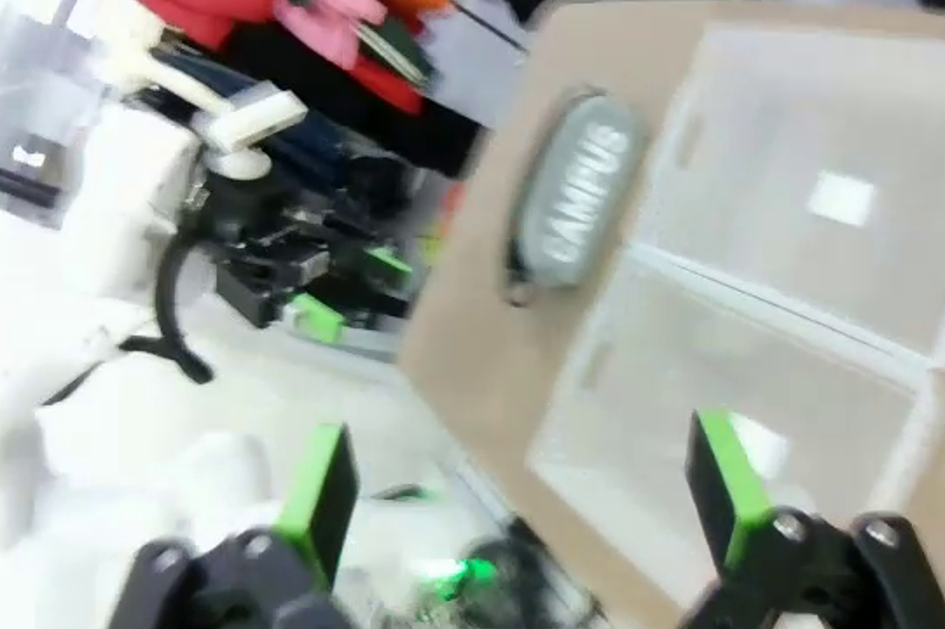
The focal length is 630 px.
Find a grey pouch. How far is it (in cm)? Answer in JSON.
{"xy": [586, 163], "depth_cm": 65.0}
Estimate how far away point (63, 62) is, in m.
4.710
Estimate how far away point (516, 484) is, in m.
0.648
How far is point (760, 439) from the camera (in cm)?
45.2
